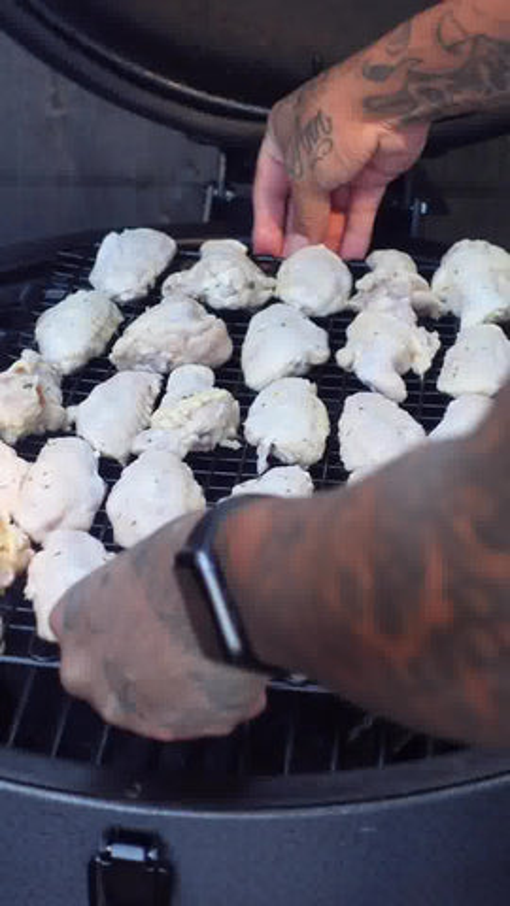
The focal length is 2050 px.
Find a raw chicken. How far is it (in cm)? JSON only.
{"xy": [172, 338], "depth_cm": 137.0}
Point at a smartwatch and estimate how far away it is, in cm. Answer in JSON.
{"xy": [216, 593], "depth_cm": 95.8}
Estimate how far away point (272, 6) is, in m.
1.522
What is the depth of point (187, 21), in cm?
152.7
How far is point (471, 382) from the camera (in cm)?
133.8
